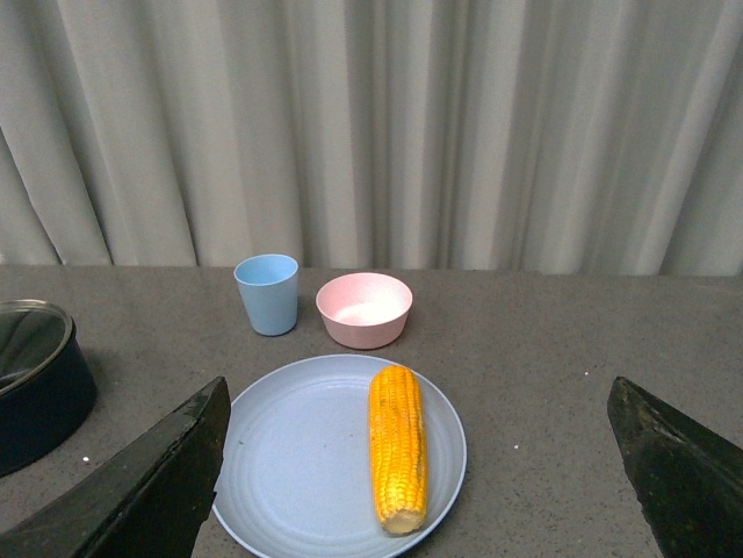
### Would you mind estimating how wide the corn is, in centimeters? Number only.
4.8

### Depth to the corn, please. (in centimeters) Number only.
37.3

